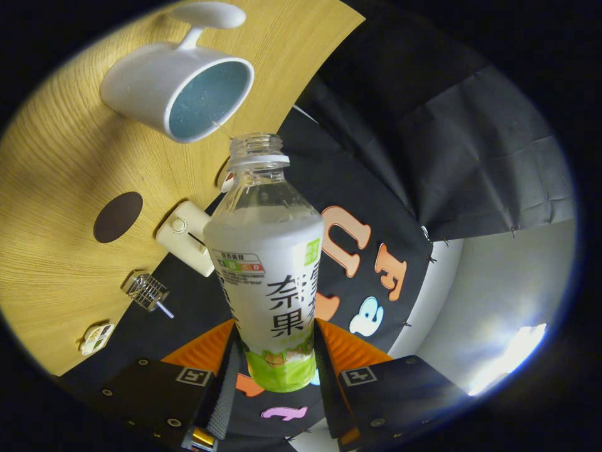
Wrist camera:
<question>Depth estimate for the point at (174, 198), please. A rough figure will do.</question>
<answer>Roughly 0.35 m from the viewpoint.</answer>
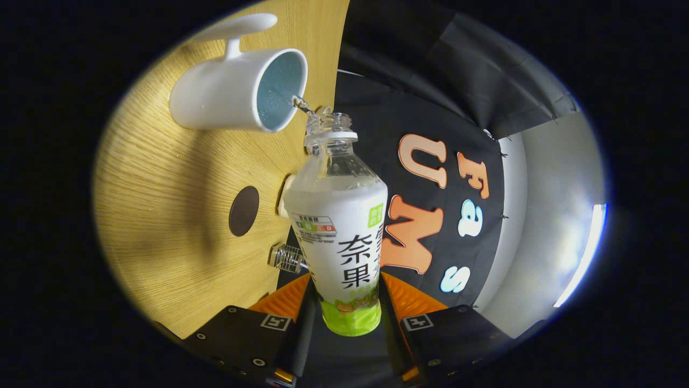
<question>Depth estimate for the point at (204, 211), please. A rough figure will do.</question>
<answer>Roughly 0.16 m from the viewpoint.</answer>
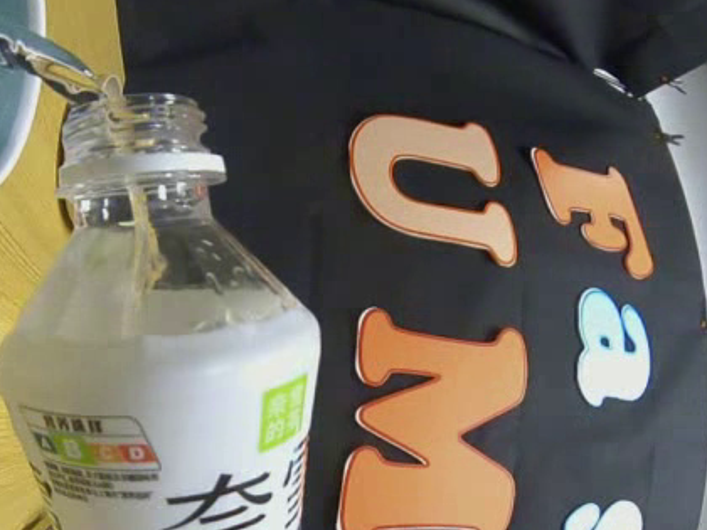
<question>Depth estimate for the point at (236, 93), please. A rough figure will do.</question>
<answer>Roughly 0.82 m from the viewpoint.</answer>
